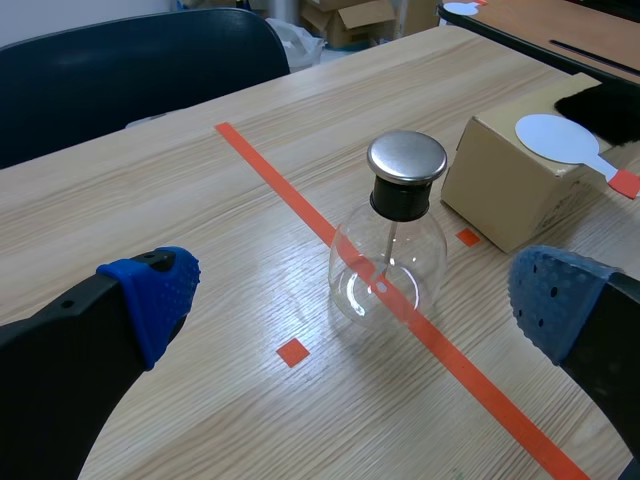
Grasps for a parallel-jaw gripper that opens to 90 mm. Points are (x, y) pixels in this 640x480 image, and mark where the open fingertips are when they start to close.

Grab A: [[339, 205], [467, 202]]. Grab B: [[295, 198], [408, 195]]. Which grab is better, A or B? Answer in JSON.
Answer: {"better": "A", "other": "finger_hits_object"}

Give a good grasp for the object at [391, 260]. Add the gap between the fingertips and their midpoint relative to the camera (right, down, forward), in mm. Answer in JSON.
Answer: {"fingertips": [[360, 202], [447, 190]], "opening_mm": 61, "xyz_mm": [53, -34, 257]}

